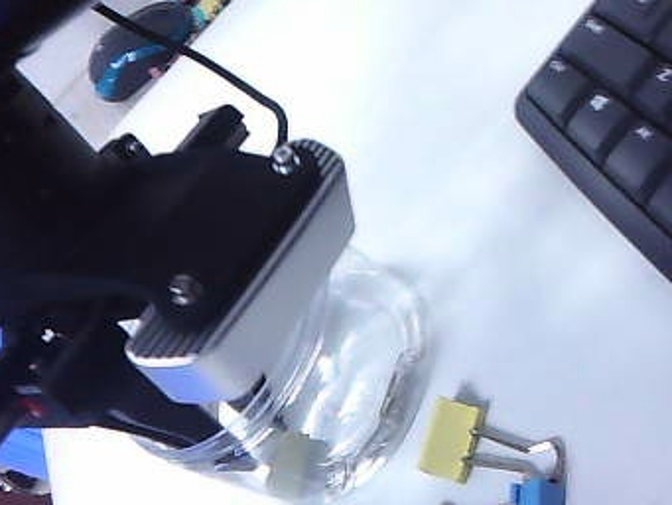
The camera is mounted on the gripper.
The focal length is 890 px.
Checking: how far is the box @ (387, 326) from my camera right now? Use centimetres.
around 35.6 cm

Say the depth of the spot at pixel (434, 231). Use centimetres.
around 36.1 cm

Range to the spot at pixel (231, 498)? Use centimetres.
around 37.2 cm

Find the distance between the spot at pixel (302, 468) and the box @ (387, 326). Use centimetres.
around 6.3 cm

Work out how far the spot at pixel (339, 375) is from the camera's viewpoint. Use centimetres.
around 36.2 cm

